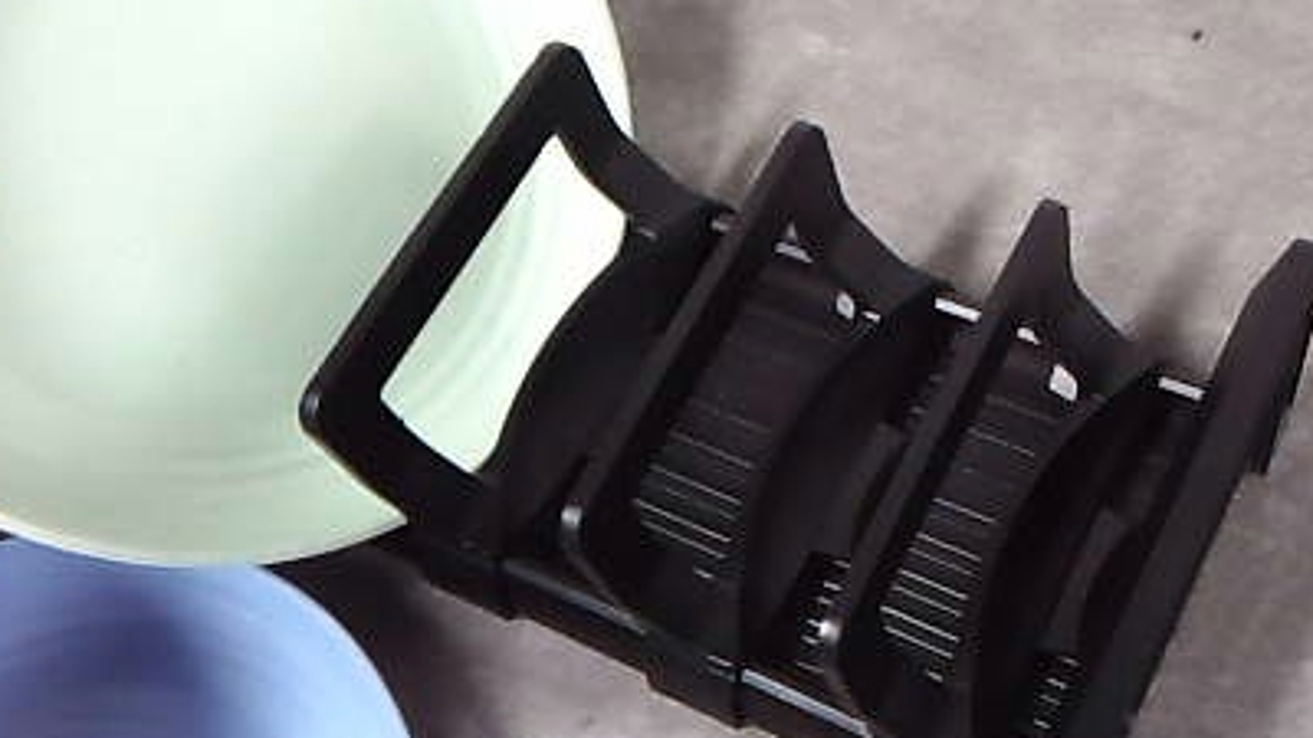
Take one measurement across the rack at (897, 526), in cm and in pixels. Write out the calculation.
Actual size ≈ 17.3 cm
Opposite edges: (414, 232), (1198, 567)
Size in pixels = √((1198 − 414)² + (567 − 232)²) = 853 px
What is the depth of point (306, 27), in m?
0.35
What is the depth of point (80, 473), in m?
0.31
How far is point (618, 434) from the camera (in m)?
0.29
